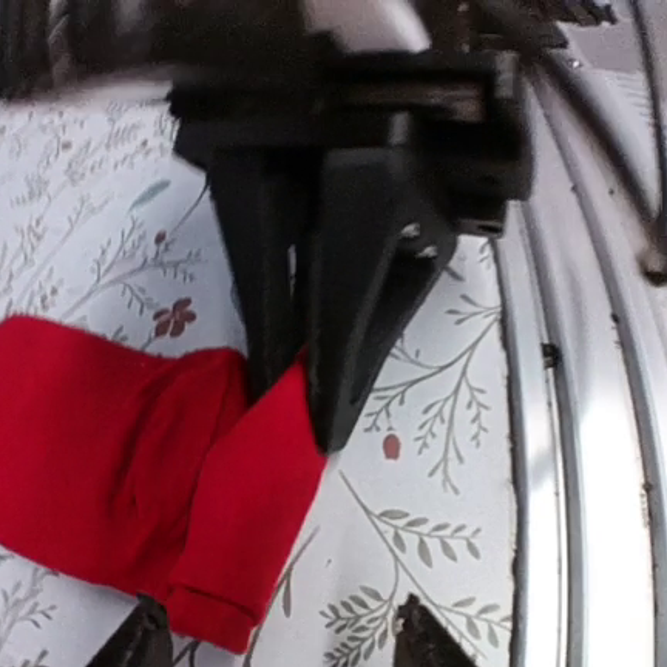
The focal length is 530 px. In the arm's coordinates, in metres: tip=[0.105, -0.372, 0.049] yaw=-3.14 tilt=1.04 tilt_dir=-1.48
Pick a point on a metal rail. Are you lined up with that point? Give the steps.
Metal rail: at (655, 465)
Spot straight below the gripper: (306, 641)
Offset right in the picture ≈ 0.112 m
Offset up in the picture ≈ 0.039 m
Picture right, in the arm's axes = (cos(yaw), sin(yaw)) = (cos(-3.14), sin(-3.14)) = (-1.000, -0.002)
Picture up, in the arm's axes = (-sin(yaw), cos(yaw)) = (0.002, -1.000)
Move = offset right × picture right + offset up × picture up = 0.112 × (-1.000, -0.002) + 0.039 × (0.002, -1.000) = (-0.112, -0.039) m
New position = tip + move = (0.105, -0.372) + (-0.112, -0.039) = (-0.007, -0.411) m
Distance to move = √((-0.112)² + (-0.039)²) = 0.119 m
Lined up (within 0.02 m)? 0.119 ≥ 0.02, so no
